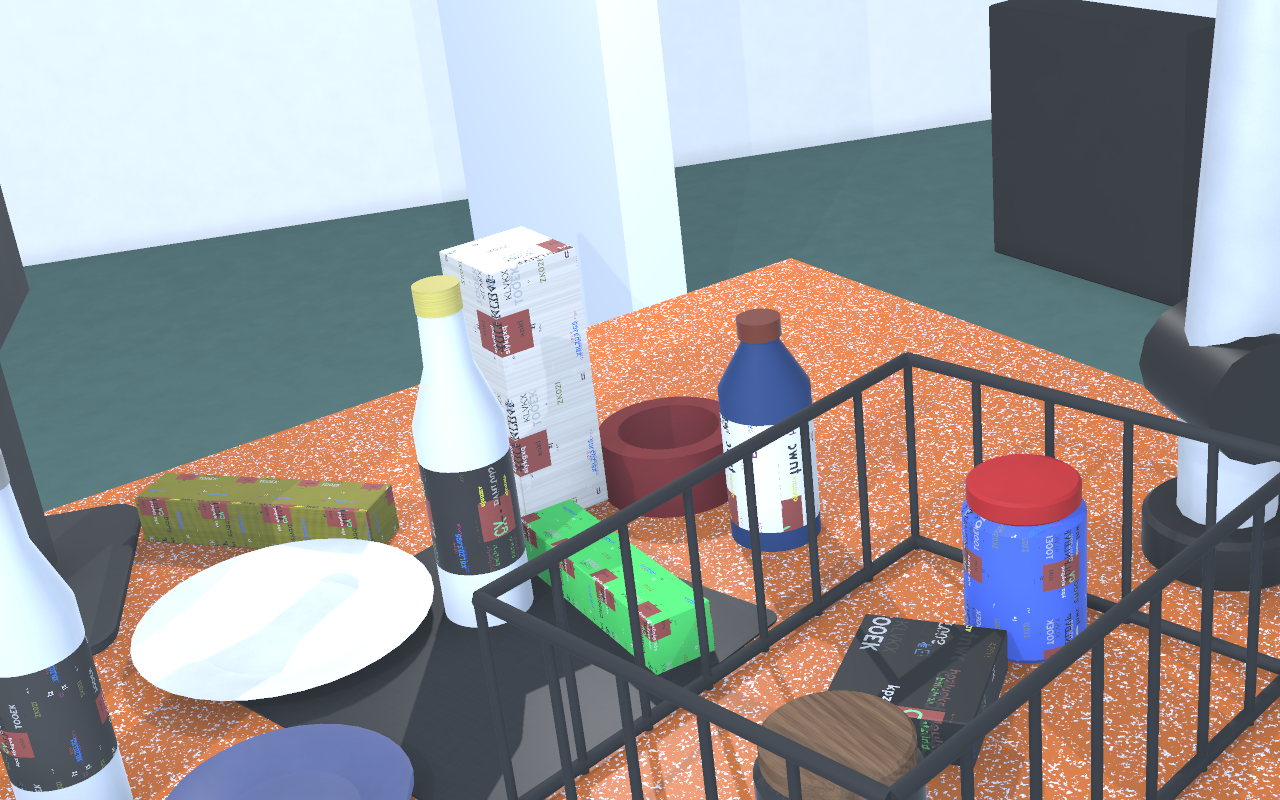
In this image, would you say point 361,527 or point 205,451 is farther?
point 205,451

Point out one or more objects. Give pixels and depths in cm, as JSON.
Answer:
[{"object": "box", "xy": [606, 591], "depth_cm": 105.2}, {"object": "bottle", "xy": [754, 407], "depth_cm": 110.5}]

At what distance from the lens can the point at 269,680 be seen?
1.05m

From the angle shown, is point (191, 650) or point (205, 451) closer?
point (191, 650)

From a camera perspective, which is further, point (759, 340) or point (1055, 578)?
point (759, 340)

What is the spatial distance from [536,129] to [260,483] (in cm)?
171.9

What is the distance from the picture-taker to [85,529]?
1275 mm

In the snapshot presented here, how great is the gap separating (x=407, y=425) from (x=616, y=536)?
35.6 centimetres

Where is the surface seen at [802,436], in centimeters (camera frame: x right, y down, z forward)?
(9.9, 2.2, 101.4)

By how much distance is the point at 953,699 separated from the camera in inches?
36.15

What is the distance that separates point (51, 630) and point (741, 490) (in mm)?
462

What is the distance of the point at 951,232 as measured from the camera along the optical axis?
365.0 cm

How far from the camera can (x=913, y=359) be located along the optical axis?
1.06m

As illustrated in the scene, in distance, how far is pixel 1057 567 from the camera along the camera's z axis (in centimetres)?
96.0

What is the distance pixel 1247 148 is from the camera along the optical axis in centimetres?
94.9

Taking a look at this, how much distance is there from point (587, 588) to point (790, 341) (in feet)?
1.56

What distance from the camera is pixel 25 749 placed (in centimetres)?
90.6

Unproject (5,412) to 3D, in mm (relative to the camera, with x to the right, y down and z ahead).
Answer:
(-442, 9, 1159)
